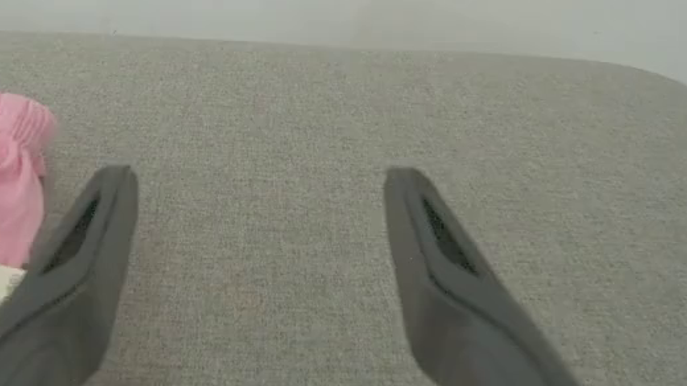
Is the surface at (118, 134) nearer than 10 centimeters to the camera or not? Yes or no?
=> no
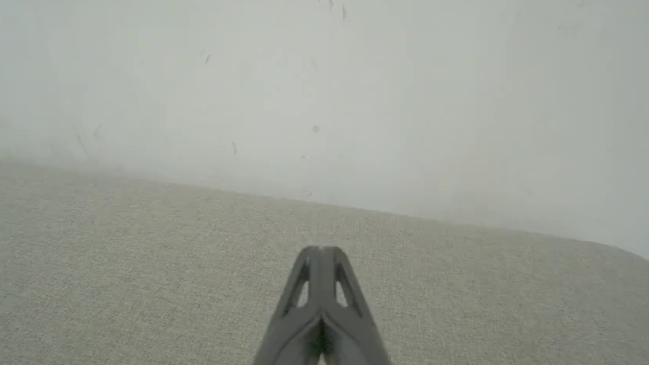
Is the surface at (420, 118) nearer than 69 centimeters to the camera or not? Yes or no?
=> yes
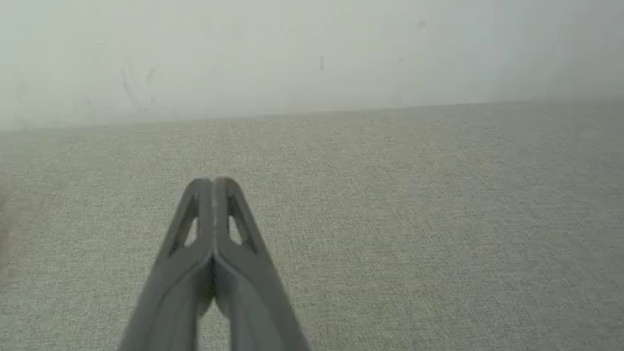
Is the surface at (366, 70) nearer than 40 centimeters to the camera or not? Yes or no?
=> no
